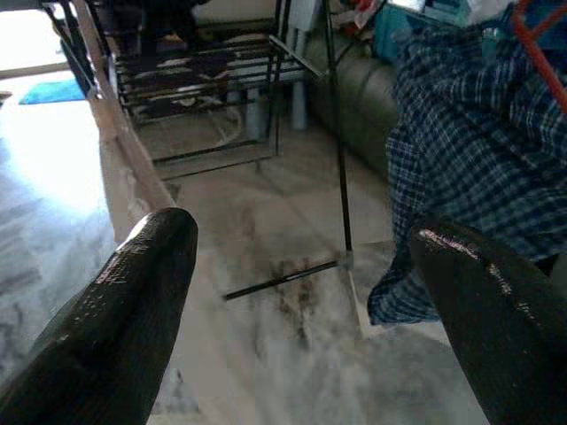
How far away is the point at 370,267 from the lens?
107.4 centimetres

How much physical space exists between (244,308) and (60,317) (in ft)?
3.053

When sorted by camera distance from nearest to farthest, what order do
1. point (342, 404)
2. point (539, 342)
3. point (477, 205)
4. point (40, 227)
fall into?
point (539, 342) → point (477, 205) → point (342, 404) → point (40, 227)

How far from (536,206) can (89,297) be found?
41.5 centimetres

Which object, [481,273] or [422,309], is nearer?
[481,273]

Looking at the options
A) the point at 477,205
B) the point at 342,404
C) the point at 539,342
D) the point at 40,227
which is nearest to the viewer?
the point at 539,342

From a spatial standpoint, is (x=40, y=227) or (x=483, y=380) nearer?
(x=483, y=380)

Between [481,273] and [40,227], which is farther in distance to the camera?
[40,227]

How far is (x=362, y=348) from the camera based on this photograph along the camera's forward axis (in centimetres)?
89.5

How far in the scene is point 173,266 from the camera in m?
0.080

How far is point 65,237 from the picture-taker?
1118mm

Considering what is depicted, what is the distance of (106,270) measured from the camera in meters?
0.070

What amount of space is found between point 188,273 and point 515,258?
0.249 ft

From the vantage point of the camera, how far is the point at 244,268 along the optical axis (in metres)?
1.041

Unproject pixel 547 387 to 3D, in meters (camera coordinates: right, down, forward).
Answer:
(0.043, 0.028, 0.058)

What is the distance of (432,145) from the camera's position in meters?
0.473

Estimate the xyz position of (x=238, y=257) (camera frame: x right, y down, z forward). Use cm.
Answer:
(-13.9, 12.9, 107.0)

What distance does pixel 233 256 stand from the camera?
1.072 meters

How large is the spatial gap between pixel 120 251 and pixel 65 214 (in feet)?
4.338

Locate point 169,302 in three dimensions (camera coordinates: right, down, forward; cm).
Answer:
(-2.6, 1.9, 7.9)

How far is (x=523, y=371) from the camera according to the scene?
0.062m

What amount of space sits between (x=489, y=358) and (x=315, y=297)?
941 millimetres

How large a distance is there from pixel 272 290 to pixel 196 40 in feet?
2.486
